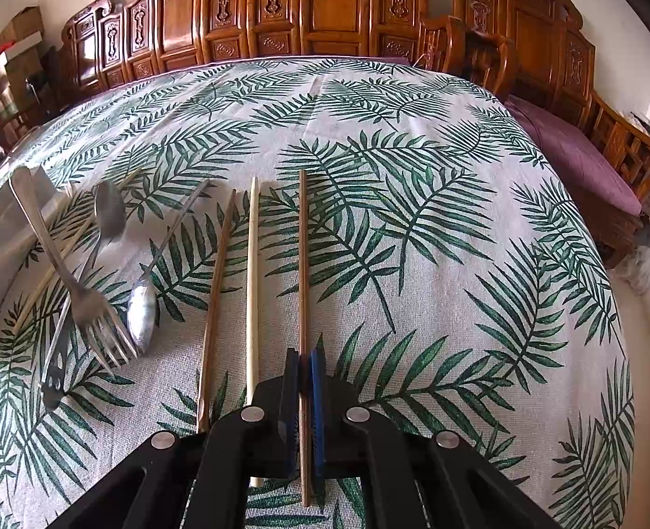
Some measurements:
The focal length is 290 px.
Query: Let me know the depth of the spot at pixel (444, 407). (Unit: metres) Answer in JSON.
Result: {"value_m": 0.114}
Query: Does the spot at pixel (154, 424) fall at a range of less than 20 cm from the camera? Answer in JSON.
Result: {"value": true}
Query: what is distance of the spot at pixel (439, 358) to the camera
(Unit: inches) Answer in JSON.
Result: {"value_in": 5.1}
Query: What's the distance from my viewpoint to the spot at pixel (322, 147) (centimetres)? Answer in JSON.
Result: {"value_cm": 23.9}
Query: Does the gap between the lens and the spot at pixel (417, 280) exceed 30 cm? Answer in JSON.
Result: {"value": false}
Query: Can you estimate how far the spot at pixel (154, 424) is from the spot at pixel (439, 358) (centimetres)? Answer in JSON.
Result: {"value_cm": 14.4}
